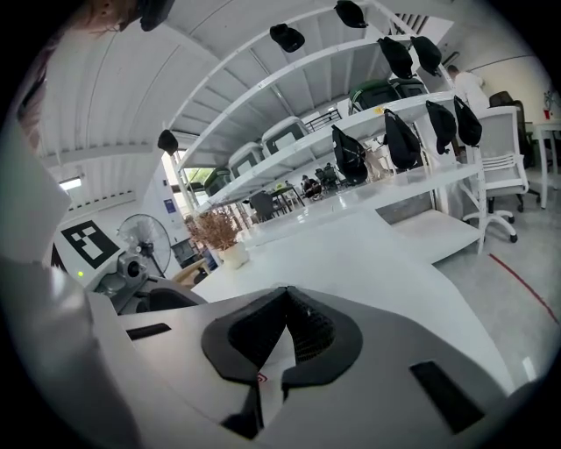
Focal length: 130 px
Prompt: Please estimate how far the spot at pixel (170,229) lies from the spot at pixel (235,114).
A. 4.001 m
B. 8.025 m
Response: A. 4.001 m

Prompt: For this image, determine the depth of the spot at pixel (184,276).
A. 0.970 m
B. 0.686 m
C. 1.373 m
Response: B. 0.686 m

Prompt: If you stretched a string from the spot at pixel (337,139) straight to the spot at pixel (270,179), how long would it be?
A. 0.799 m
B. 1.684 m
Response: A. 0.799 m

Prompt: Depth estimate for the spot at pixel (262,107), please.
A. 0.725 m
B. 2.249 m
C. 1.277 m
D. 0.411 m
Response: A. 0.725 m

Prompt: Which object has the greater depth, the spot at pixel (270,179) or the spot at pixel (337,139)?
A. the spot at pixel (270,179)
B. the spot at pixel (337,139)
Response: A. the spot at pixel (270,179)

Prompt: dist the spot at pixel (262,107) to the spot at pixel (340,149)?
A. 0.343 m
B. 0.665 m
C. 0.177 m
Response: B. 0.665 m

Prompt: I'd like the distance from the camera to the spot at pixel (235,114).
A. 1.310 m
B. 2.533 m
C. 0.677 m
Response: C. 0.677 m

